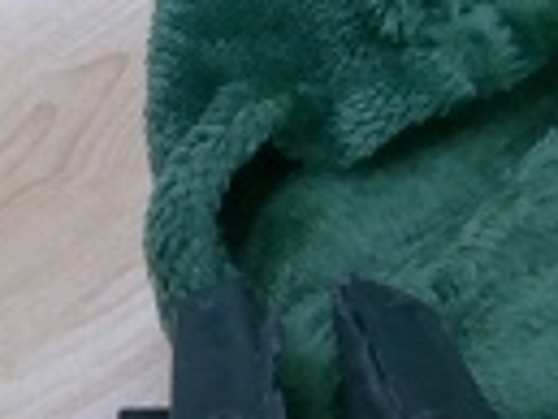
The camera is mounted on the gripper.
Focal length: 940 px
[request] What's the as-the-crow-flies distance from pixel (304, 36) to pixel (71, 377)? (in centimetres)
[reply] about 14 cm
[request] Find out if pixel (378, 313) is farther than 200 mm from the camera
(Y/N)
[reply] N
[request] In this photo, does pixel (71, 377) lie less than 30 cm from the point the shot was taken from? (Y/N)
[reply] Y
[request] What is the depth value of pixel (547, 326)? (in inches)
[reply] about 4 in
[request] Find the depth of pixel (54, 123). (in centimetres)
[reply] about 25 cm
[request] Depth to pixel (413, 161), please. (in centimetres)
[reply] about 11 cm
